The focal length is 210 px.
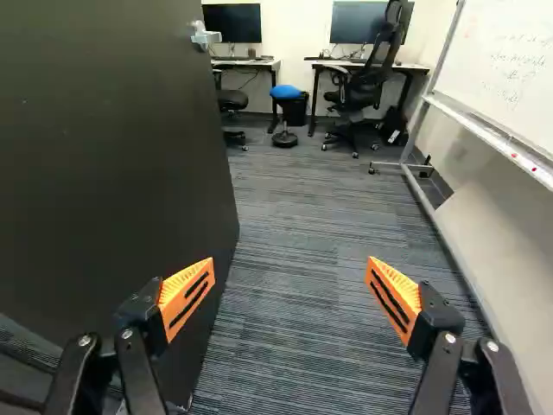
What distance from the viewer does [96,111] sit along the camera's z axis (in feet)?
1.028

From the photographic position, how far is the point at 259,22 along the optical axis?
2.338 m

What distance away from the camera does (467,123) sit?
1052mm

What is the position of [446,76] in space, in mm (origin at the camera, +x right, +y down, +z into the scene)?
(1077, -930, 1338)

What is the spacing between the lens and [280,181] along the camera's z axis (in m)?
1.861

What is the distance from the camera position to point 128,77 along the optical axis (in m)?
0.372

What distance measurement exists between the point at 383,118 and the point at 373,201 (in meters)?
1.869

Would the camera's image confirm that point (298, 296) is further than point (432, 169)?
No

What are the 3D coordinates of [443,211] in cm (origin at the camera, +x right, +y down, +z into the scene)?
(109.7, -3.6, 140.2)

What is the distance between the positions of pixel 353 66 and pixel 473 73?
4.604 feet

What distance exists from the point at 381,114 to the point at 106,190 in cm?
331.3

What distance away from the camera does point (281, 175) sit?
194.1 cm

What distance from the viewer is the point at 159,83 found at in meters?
0.463

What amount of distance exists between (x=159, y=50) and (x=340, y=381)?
1.188 m

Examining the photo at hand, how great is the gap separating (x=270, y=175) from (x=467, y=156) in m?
1.542

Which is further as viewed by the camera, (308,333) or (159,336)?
(308,333)

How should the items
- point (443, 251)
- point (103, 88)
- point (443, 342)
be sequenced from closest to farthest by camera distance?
1. point (443, 342)
2. point (103, 88)
3. point (443, 251)

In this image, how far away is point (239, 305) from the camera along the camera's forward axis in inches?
40.11

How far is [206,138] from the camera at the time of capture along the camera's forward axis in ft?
2.467

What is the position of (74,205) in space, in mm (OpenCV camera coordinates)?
(-296, -16, 285)

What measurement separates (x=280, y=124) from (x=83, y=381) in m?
3.263

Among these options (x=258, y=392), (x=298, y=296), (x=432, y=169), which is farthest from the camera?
(x=432, y=169)
